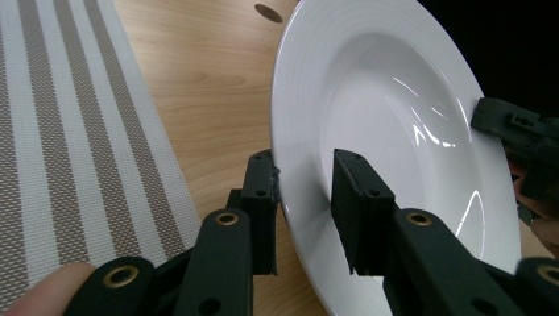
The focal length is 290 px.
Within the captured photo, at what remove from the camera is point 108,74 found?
0.706 ft

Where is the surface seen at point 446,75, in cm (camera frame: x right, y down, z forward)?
(11.7, -5.8, 19.9)

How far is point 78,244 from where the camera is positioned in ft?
0.46

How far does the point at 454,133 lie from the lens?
0.20m

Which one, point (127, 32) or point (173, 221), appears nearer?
point (173, 221)

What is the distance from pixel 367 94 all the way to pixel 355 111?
0.02 meters

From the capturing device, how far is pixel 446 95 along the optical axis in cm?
20.0

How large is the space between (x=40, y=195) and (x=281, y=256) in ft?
0.46

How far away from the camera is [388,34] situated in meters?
0.17

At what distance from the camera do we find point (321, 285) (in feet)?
0.30

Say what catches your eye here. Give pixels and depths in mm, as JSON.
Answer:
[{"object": "bowl", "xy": [394, 99], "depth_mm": 194}]

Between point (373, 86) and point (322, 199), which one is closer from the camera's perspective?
point (322, 199)

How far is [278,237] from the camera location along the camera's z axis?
19.9 centimetres

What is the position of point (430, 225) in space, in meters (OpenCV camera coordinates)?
(0.036, 0.016, 0.067)

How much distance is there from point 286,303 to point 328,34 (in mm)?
154

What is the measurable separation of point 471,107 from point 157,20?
296 millimetres

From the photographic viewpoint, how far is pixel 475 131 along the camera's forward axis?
206mm
